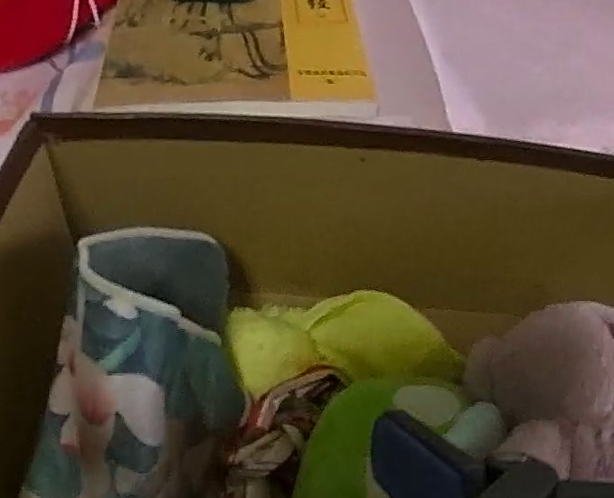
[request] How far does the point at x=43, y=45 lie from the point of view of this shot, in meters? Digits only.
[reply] 0.440
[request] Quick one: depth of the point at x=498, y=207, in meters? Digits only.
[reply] 0.274
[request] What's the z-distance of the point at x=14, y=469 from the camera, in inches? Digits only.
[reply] 9.3
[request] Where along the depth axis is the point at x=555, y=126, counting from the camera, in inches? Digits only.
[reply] 16.7
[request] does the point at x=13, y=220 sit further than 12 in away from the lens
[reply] no
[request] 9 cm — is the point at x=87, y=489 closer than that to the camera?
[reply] no
